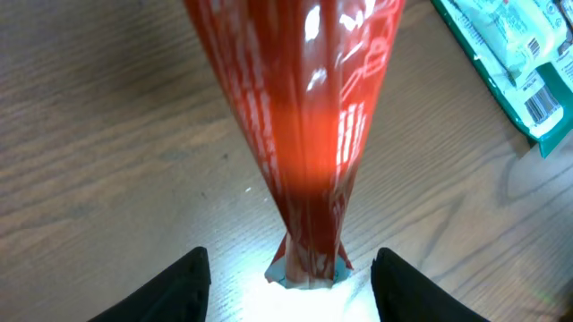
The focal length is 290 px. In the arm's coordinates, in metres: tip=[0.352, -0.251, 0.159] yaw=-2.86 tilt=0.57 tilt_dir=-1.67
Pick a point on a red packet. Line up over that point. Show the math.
Red packet: pixel (285, 74)
Spot straight below the gripper: (244, 211)
Error right in the image ≈ -0.012 m (measured in the arm's xy plane; from this camera angle, the point appears right of the landing spot)
Error up in the image ≈ 0.044 m
Image right, in the arm's axes = (cos(yaw), sin(yaw)) = (cos(-2.86), sin(-2.86)) = (-0.961, -0.278)
Image up, in the arm's axes = (-sin(yaw), cos(yaw)) = (0.278, -0.961)
Move = error right × image right + error up × image up = -0.012 × (-0.961, -0.278) + 0.044 × (0.278, -0.961) = (0.024, -0.039) m
New position = tip + move = (0.352, -0.251) + (0.024, -0.039) = (0.376, -0.290) m
Length of the move = √(0.024² + (-0.039)²) = 0.046 m
Lined up to begin with (within 0.02 m)? 0.046 ≥ 0.02, so no
